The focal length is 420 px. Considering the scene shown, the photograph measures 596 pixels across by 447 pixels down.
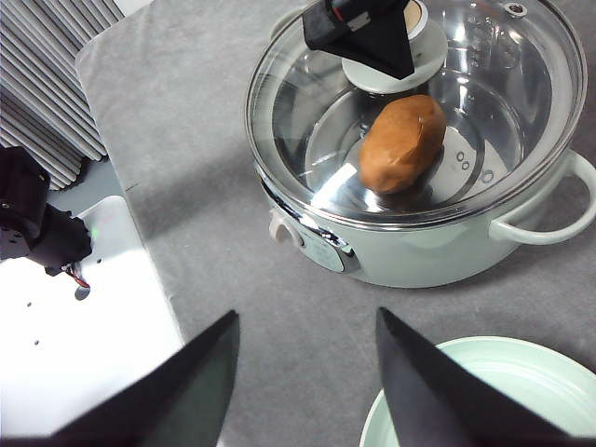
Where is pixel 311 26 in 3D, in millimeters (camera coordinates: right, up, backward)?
(3, 128, -276)

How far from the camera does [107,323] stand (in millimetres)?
445

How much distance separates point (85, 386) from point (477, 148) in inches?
17.35

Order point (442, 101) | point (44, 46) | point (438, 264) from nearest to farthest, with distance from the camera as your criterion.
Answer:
point (438, 264) → point (442, 101) → point (44, 46)

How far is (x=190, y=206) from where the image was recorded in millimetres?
487

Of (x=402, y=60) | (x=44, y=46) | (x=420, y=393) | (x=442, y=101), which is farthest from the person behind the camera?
(x=44, y=46)

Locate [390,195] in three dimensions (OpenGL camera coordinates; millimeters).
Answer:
(75, 24, -373)

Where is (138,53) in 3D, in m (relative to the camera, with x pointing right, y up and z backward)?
(-0.252, 0.254, -0.637)

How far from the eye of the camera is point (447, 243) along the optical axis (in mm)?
280

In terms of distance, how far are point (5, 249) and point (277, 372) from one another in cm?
29.3

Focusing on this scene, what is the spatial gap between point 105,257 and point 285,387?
26.1 centimetres

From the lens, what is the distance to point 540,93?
0.31 meters

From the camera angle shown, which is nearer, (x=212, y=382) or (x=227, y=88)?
(x=212, y=382)

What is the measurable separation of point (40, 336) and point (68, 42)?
120.9 centimetres

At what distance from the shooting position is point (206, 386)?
0.301 feet

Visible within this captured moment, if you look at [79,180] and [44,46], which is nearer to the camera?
[44,46]

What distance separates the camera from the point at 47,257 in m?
0.46

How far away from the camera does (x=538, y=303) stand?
1.151 ft

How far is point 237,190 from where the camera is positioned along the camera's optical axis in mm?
480

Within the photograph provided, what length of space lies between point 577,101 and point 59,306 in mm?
519

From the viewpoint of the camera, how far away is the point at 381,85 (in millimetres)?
281

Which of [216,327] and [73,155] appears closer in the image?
[216,327]

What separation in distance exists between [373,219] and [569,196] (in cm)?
22.4
